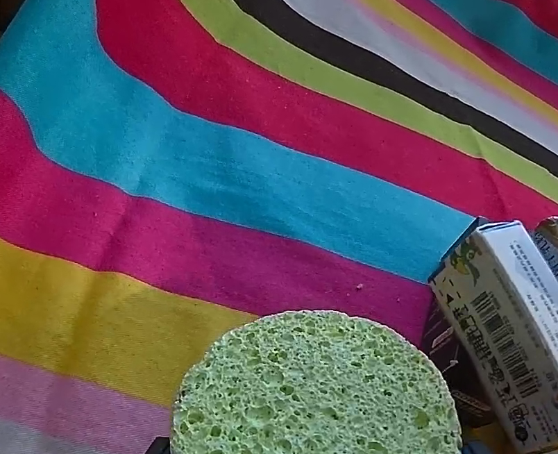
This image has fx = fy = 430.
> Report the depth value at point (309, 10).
I'd say 32.7 centimeters.
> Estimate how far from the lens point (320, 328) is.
I'd say 12.0 centimeters.
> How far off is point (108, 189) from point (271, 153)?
My estimate is 8.7 centimeters.
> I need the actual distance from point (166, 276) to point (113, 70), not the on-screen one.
Close to 11.4 centimeters.
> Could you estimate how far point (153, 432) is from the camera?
Roughly 13.0 centimeters.
